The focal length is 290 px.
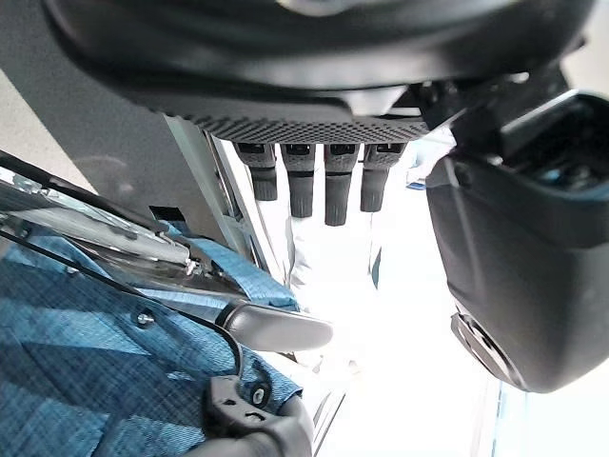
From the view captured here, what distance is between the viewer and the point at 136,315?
19.1 centimetres

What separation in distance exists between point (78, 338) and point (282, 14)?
0.250 metres

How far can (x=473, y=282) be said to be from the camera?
0.209ft

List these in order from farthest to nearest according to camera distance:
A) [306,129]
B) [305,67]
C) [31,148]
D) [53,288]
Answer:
[31,148]
[53,288]
[306,129]
[305,67]

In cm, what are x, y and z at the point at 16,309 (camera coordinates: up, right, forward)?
(-5.4, -23.1, 21.7)

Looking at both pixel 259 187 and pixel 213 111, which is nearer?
pixel 213 111

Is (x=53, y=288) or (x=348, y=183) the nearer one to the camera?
(x=348, y=183)

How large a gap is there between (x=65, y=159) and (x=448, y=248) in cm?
102.2

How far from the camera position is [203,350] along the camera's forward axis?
190mm

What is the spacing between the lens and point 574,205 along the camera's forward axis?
46mm

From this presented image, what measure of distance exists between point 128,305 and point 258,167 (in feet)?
0.442

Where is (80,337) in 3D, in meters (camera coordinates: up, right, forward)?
(-0.069, -0.168, 0.202)

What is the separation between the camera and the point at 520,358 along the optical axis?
62mm

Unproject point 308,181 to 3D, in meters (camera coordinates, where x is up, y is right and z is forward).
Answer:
(0.034, -0.006, 0.167)

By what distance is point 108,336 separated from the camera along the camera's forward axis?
0.195 meters

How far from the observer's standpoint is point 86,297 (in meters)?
0.203

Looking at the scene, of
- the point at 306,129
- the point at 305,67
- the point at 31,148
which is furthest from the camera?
the point at 31,148

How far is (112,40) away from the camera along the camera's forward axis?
1.85 inches

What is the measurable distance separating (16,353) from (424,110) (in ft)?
0.946

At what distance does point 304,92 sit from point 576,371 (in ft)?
0.240

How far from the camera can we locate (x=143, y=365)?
0.189 metres

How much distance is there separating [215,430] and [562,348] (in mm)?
170

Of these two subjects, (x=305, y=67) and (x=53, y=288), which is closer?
(x=305, y=67)
